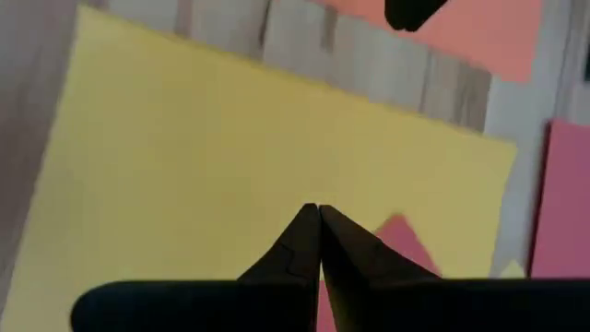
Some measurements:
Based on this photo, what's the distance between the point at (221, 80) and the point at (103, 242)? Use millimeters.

About 109mm

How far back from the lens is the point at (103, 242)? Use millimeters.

About 157mm

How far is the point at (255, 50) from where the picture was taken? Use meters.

About 0.182m

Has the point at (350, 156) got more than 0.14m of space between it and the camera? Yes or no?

Yes

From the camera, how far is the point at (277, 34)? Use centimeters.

About 18.6cm

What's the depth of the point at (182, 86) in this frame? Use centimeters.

About 16.9cm

